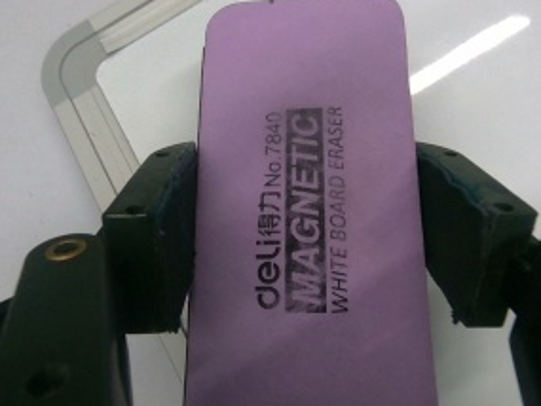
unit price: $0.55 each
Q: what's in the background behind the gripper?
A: there's a shiny white board with a grey frame and a rounded corner.
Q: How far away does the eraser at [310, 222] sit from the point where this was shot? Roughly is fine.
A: 4 inches
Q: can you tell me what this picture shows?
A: a dark two-jaw gripper has a purple deli magnetic whiteboard eraser between its jaws, with a white framed board behind it.
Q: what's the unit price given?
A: the unit price is $0.55 each.
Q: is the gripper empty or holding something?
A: holding something
